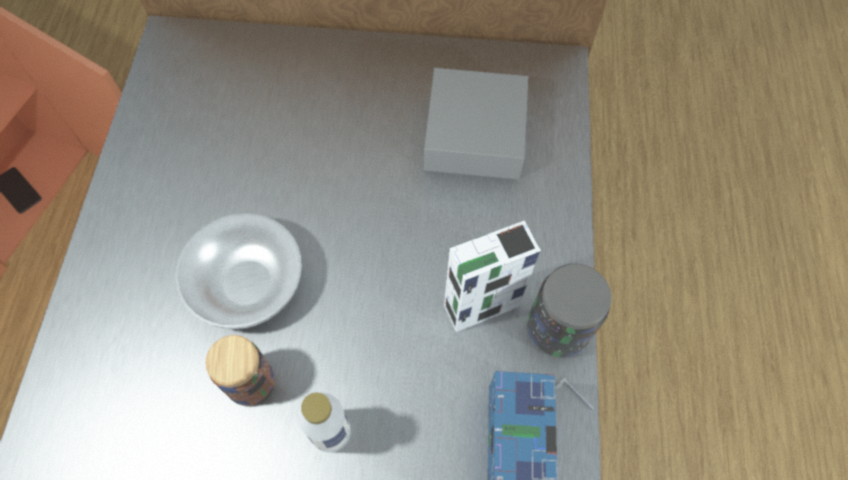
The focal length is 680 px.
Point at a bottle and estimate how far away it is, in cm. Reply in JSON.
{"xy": [324, 422], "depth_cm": 69.6}
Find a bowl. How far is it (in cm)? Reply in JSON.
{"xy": [238, 271], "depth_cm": 88.9}
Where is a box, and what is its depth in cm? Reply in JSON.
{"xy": [489, 275], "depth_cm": 72.5}
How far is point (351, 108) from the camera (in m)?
1.012
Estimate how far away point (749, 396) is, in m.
1.662
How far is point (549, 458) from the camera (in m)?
0.723
